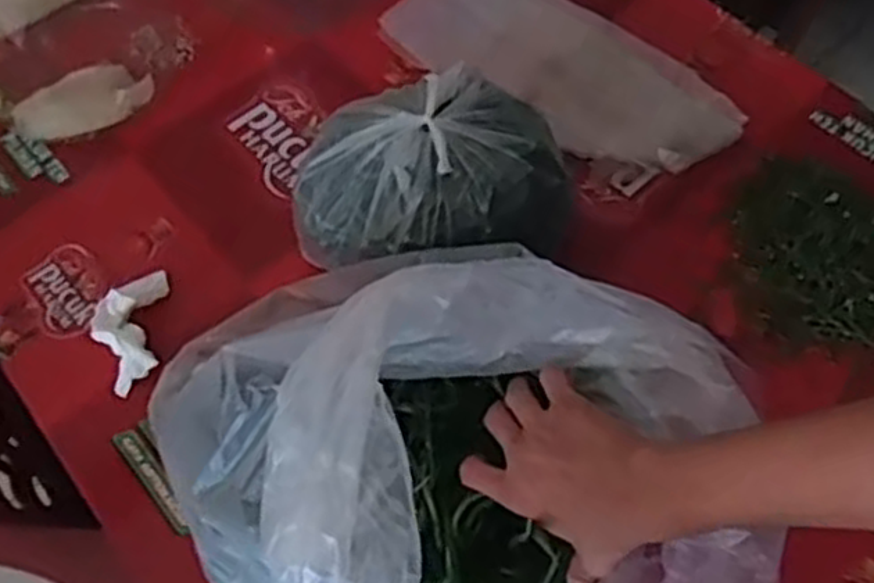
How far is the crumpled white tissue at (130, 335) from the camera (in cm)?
84.3
